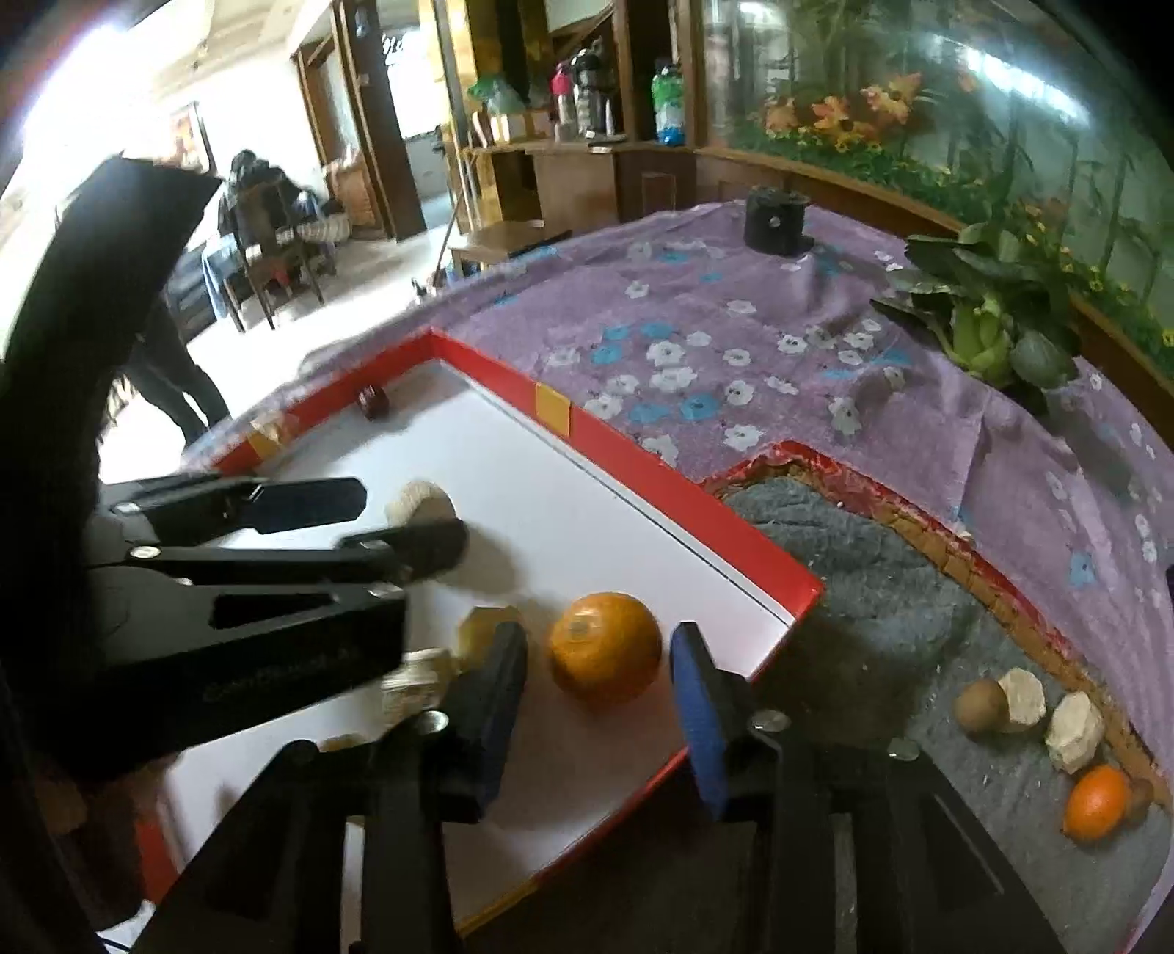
How wide does the hand have to open to take the orange at (605, 643), in centimetres? No need to be exact. Return JSON.
Answer:
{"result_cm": 3}
Please report the distance between the lens and the orange at (605, 643). [centimetres] No need to be exact. Return JSON.
Answer:
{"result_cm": 11}
